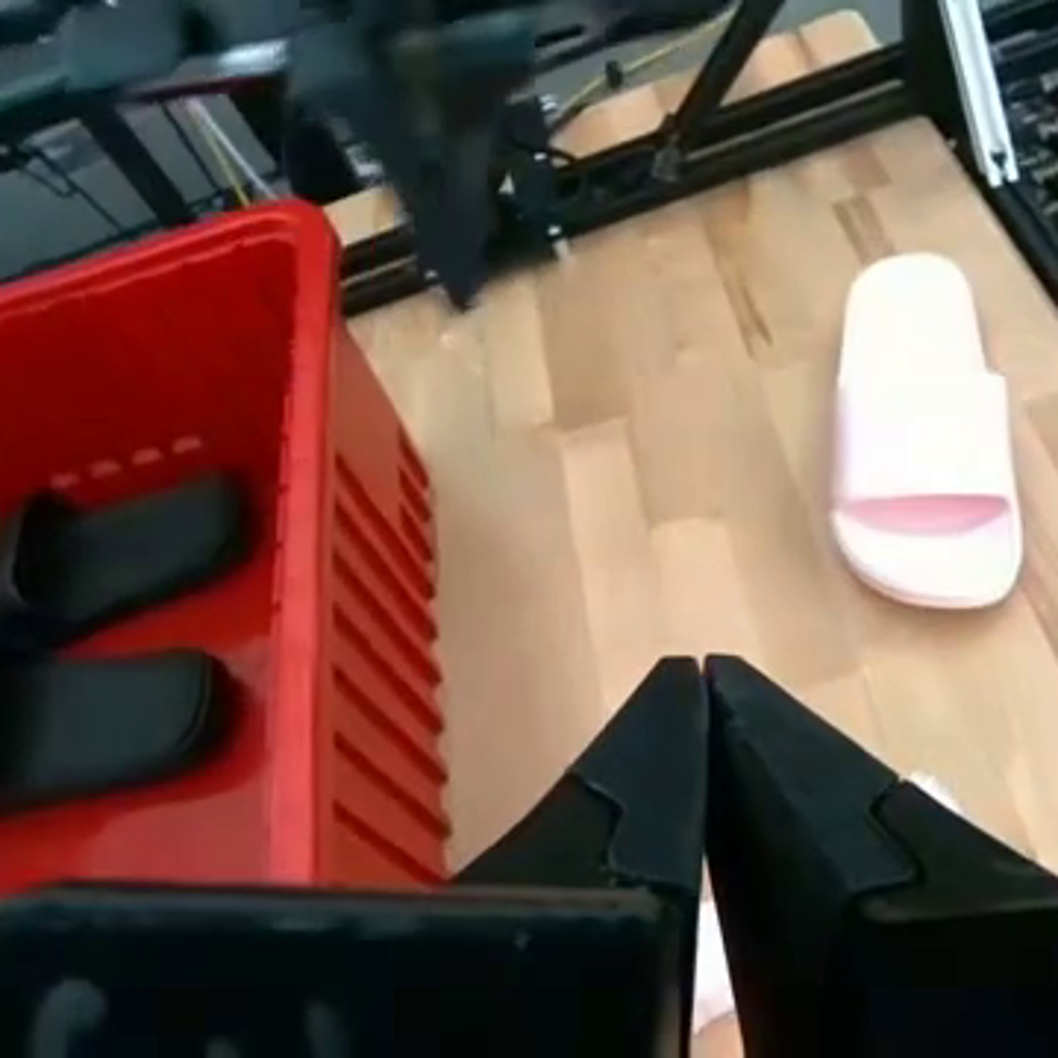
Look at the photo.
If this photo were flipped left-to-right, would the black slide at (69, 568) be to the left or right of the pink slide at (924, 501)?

right

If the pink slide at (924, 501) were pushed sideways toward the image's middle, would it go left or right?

left

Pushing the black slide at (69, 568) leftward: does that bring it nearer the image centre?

no

